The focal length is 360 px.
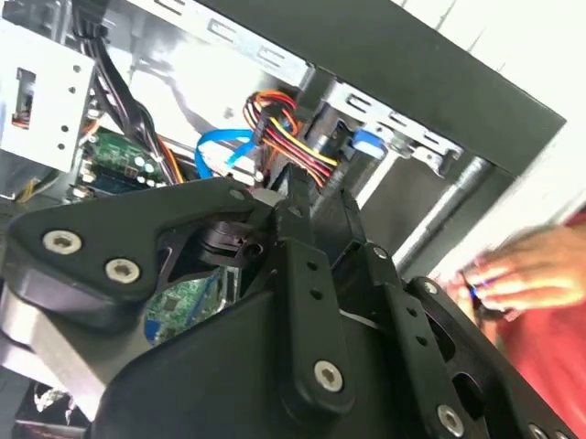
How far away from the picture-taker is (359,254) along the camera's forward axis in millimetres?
123

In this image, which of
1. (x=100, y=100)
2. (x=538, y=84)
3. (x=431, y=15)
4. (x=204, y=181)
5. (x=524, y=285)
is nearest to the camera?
(x=204, y=181)

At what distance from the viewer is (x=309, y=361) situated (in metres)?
0.07

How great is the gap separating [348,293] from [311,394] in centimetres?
6.0

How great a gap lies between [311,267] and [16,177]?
20.7cm

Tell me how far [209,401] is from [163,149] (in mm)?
250

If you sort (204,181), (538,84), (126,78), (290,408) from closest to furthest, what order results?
(290,408), (204,181), (126,78), (538,84)

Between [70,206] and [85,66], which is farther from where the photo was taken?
[85,66]

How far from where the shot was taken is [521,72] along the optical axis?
0.35 meters

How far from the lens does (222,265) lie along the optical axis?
0.367 ft

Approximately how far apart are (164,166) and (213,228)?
0.648 ft

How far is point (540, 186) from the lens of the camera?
0.42m

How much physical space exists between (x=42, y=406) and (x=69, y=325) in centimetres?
37.3

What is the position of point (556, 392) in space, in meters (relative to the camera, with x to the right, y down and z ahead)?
(0.428, 0.285, 0.580)

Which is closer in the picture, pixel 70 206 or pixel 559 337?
pixel 70 206

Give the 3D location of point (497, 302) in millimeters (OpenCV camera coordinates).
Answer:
(255, 106, 445)

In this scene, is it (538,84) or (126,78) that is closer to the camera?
(126,78)

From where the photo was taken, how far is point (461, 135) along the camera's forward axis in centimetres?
18.4

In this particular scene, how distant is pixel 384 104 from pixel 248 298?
0.425ft

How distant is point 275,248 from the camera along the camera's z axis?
0.10 m

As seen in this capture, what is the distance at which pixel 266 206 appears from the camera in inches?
4.88

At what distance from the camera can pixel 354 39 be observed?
15.5 cm

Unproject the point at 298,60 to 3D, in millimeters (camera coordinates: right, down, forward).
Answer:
(3, -69, 160)
